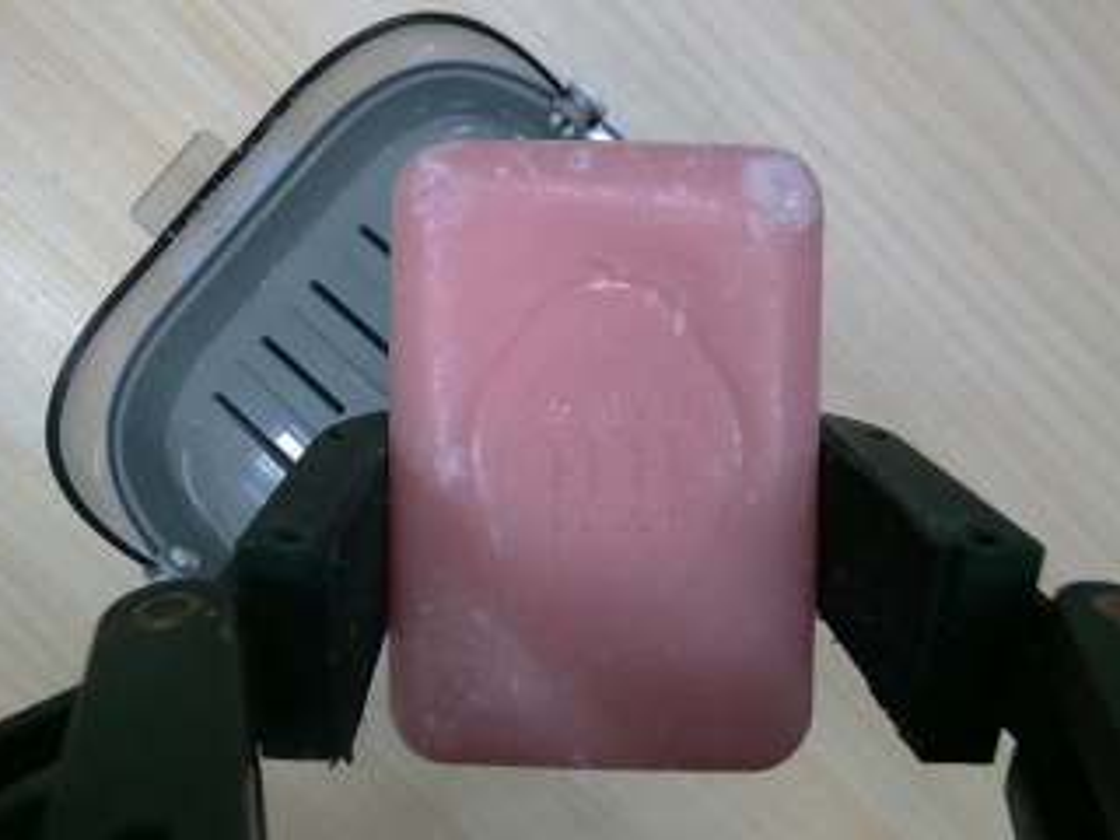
After turning this image 90 degrees to the left, is the soap dish at (229, 351) in the bottom or top half?

Bottom

With the gripper at the image centre, which of its sides is more likely to bump the soap dish at (229, 351), left or right?

Left

